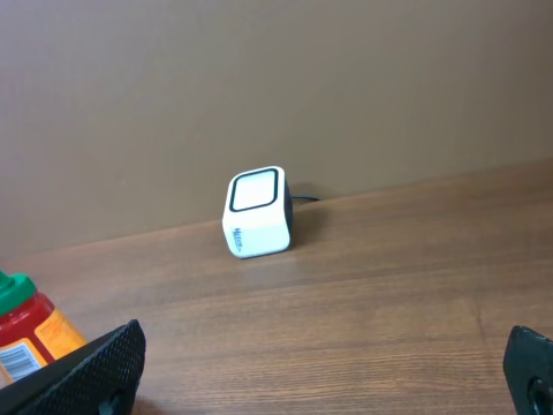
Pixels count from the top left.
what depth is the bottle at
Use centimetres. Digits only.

26.0

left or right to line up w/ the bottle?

left

